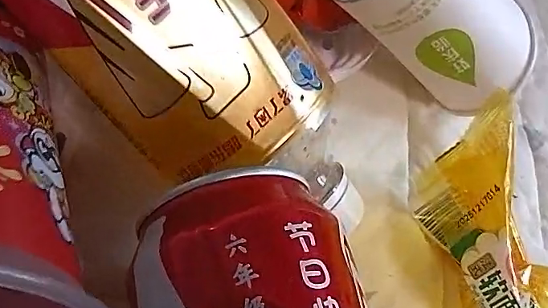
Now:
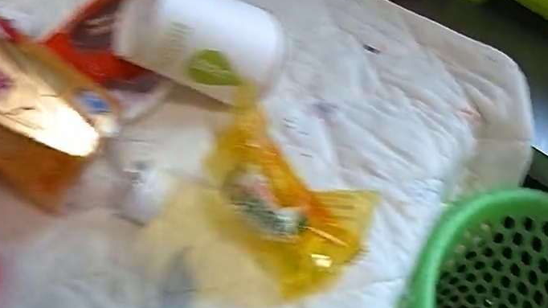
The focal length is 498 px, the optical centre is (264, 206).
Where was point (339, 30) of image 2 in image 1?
[546, 37]
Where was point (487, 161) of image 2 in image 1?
out of view
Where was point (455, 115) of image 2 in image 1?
out of view
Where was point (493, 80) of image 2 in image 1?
out of view
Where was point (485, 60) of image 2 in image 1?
out of view
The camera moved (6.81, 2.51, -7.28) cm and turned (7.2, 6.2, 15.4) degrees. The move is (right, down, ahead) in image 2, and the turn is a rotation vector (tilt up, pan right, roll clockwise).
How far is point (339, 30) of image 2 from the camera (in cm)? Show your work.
In image 1: (546, 37)
Lens distortion: too large to triangulate
Depth by eye: about 40.1 cm
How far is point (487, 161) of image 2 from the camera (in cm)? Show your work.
In image 1: out of view, so can't triangulate
Depth by eye: about 37.2 cm
